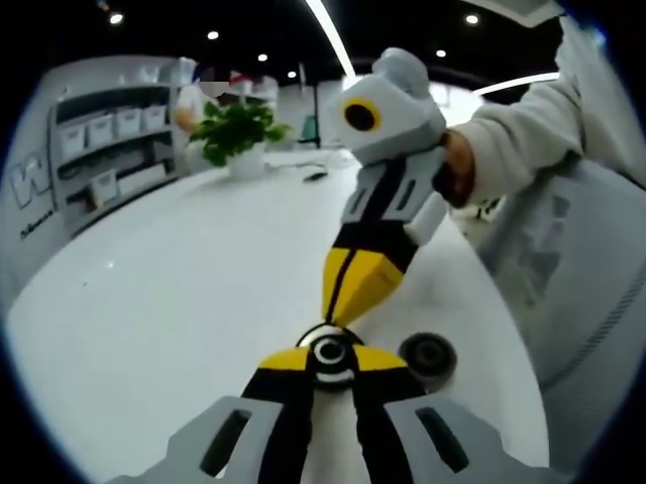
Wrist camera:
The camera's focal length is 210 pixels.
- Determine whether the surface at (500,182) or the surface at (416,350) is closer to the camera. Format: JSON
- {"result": "surface at (416,350)"}
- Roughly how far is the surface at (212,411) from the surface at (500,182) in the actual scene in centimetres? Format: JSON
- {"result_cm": 26.4}
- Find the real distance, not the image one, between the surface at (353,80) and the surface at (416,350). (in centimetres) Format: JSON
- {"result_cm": 554.5}
